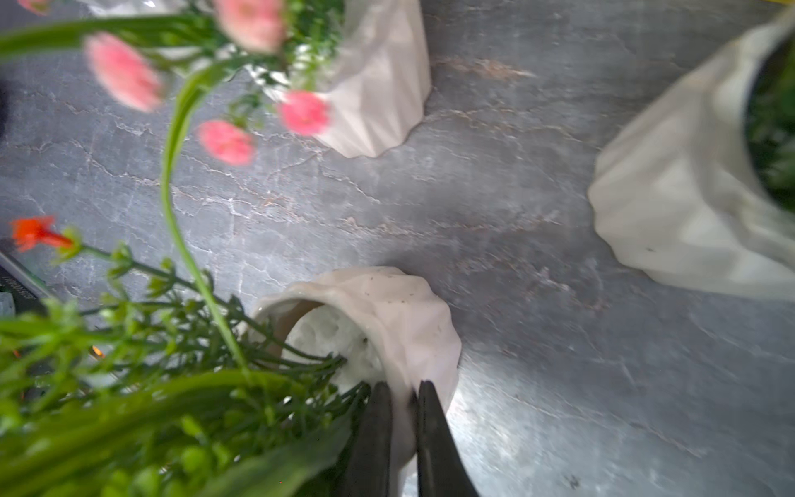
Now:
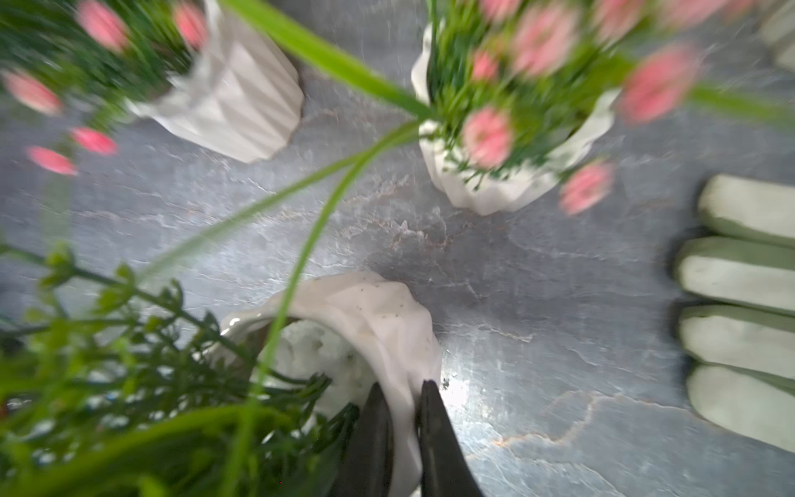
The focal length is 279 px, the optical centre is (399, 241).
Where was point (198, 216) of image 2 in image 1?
[277, 210]
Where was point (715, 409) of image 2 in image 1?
out of view
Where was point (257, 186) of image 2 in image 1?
[356, 187]
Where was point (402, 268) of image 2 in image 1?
[534, 325]
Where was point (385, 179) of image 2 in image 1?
[526, 210]
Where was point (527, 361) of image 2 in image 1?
[697, 483]
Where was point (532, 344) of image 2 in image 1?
[708, 463]
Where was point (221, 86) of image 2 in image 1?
[374, 63]
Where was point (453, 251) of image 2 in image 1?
[609, 318]
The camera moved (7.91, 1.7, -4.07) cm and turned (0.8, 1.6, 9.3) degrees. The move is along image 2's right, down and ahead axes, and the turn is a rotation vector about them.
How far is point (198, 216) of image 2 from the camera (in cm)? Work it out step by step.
In image 1: (277, 210)
Lens distortion: small
Without the rotation = (277, 210) rotated by (-0.8, -1.6, -9.3) degrees = (265, 235)
Shift in x = 265 − 198 = 67 px
Pixels from centre = 265 − 399 = -134 px
Depth = (focal length × move right − pixels from centre × move ahead) / shift = (279 × 7.91 − (-134) × (-4.07)) / 67 = (2206.89 − 545.38) / 67 = 1661.51 / 67 = 24.8 cm
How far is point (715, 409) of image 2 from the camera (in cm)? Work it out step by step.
In image 1: out of view, so can't triangulate
Depth by eye ≈ 15.5 cm
